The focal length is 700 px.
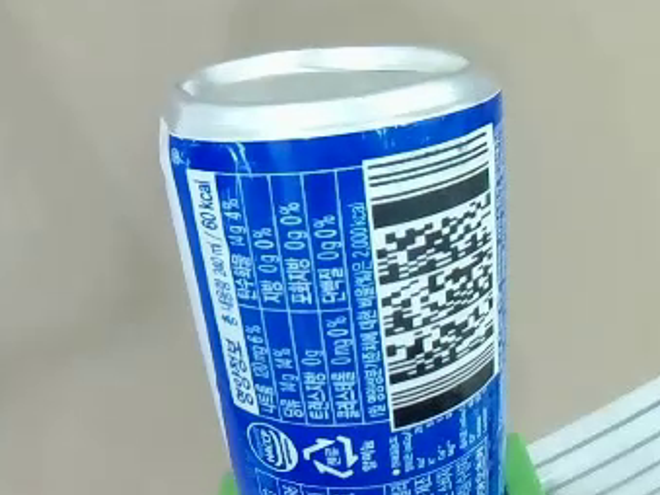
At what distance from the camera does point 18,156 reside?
250mm

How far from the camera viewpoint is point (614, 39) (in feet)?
0.83

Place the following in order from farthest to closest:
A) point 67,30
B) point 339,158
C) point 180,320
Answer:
point 180,320 → point 67,30 → point 339,158

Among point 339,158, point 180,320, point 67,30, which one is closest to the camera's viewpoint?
point 339,158

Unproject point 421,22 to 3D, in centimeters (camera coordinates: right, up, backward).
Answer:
(3.3, 8.3, -24.7)

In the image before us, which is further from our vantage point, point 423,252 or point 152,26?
point 152,26

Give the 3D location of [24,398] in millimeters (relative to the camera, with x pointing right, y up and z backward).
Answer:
(-134, -63, -281)

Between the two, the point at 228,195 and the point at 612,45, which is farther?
the point at 612,45

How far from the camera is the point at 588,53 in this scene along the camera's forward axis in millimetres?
255

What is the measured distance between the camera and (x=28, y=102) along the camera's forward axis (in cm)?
24.4

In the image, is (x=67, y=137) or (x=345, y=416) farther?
(x=67, y=137)

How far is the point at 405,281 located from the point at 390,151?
0.68 inches

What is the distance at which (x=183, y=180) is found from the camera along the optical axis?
0.09m

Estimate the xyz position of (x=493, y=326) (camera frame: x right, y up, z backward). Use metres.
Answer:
(0.024, -0.011, -0.101)

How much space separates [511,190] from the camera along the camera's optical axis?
0.27 meters

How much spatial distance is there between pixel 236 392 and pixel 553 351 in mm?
226

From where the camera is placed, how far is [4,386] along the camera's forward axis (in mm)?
279

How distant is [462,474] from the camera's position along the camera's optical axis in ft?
0.34

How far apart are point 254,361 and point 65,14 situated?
19.1cm

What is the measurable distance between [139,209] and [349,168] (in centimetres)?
19.3

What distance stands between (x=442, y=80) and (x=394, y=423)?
4.7cm

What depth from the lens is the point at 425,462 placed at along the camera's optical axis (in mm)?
99

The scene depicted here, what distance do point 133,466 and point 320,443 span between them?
22.9 centimetres
